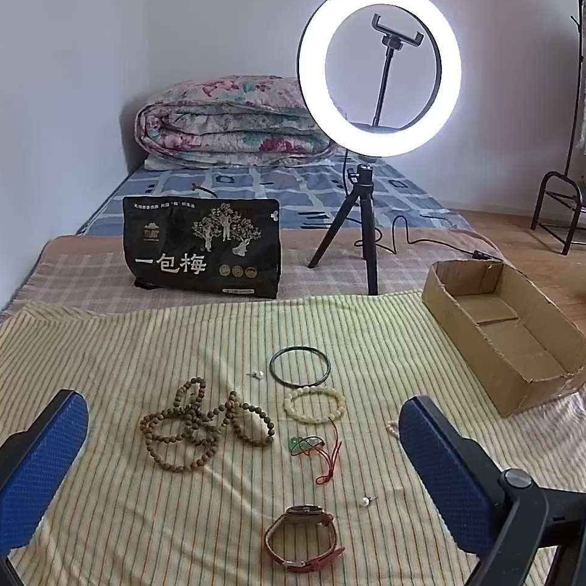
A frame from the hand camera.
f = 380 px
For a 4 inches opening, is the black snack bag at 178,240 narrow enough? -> no
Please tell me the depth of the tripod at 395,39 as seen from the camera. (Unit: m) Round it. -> 0.38
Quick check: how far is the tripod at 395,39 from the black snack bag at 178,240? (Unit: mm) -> 423
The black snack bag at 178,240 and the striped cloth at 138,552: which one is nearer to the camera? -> striped cloth
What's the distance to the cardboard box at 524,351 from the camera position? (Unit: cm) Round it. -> 41
